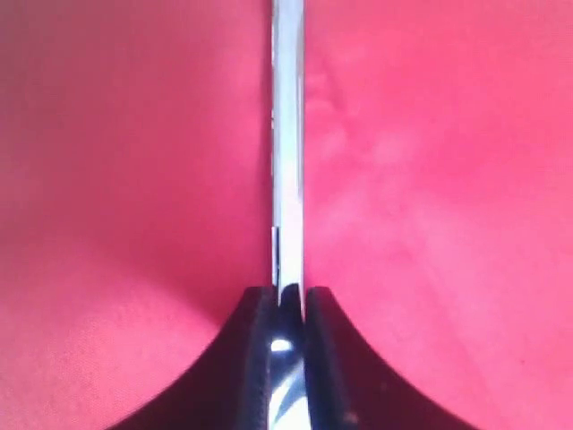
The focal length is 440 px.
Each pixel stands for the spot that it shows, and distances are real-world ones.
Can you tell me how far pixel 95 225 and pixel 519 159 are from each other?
126 mm

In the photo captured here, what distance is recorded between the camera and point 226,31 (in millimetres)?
133

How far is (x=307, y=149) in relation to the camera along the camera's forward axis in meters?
0.131

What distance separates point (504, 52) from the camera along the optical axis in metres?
0.138

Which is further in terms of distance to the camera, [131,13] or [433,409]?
[131,13]

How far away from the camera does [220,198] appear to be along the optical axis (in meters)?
0.127

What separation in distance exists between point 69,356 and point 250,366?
0.067 m

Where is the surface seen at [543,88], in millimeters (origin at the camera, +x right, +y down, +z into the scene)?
(80, -34, 138)

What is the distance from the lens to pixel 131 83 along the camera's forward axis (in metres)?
0.129

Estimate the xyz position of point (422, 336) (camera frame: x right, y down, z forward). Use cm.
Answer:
(3.9, 4.0, 12.7)

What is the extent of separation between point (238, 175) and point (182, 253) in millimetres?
27

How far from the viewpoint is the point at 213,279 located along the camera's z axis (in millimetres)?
124

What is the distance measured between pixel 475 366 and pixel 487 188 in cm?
5.2

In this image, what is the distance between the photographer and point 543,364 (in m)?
0.128

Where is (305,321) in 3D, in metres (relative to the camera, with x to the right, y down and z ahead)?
(0.005, 0.027, 0.096)

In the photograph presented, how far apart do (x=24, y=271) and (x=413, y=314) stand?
0.108 m

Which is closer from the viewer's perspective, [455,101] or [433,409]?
[433,409]

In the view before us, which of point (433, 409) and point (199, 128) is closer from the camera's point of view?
point (433, 409)

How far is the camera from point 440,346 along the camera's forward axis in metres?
0.127

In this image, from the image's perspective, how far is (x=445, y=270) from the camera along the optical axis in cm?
12.9

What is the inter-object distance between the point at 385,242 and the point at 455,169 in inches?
1.21
